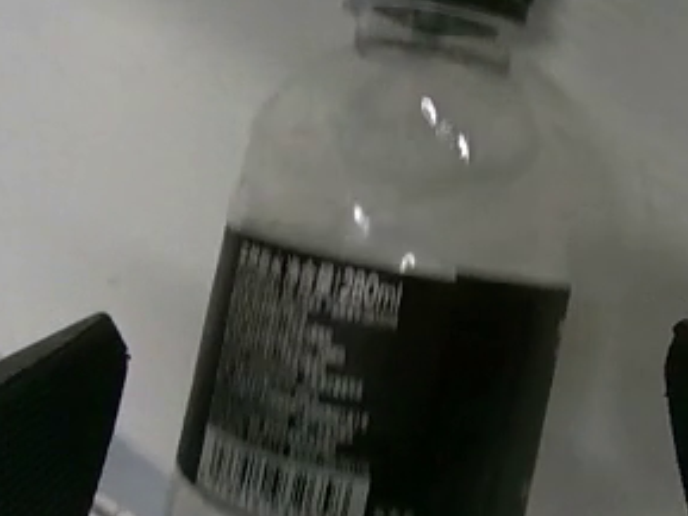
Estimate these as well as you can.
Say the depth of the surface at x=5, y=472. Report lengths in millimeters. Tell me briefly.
Estimated at 117 millimetres.
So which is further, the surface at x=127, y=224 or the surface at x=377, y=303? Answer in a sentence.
The surface at x=127, y=224 is further away.
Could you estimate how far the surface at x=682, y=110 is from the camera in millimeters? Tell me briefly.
Approximately 167 millimetres.
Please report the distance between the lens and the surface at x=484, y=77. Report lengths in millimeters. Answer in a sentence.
Its depth is about 158 millimetres.
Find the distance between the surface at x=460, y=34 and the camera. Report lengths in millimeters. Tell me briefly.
Looks like 157 millimetres.
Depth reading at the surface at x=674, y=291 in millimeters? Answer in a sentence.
The surface at x=674, y=291 sits about 176 millimetres away.
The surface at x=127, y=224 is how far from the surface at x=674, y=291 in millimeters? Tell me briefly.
Straight line: 121 millimetres.
